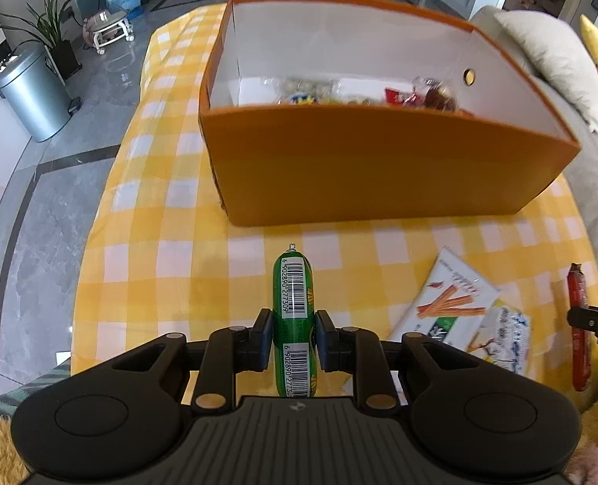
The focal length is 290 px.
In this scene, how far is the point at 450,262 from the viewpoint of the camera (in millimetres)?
211

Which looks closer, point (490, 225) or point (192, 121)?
point (490, 225)

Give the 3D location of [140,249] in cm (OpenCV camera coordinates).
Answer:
(-12.7, 0.5, 20.8)

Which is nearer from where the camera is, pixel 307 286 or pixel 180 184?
pixel 307 286

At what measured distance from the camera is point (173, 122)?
27.3 centimetres

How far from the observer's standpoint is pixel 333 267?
21.3cm

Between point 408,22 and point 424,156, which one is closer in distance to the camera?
point 424,156

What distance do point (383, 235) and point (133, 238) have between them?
0.669 ft

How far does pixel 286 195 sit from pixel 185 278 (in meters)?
0.095

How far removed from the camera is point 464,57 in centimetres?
27.2

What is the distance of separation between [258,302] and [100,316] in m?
0.131

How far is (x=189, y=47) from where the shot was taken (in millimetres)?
355

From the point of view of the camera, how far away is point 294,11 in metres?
0.233

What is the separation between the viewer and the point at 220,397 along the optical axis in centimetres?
6.2

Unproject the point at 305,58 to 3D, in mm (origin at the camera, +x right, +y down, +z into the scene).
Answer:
(8, -216, 291)

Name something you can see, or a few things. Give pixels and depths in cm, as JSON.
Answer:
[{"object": "white stick-snack packet", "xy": [451, 300], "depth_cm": 19.5}, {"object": "checked cloth", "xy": [160, 261], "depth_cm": 20.6}, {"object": "orange box", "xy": [373, 172], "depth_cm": 17.4}, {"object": "green sausage stick", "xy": [294, 300], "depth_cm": 14.0}]

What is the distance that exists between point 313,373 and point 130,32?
6.533ft

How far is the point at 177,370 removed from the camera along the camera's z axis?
78mm
